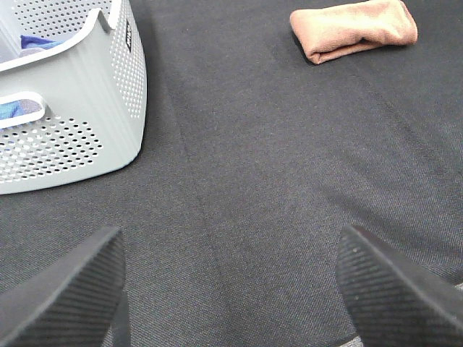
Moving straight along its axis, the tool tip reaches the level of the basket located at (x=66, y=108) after 25.7 centimetres.
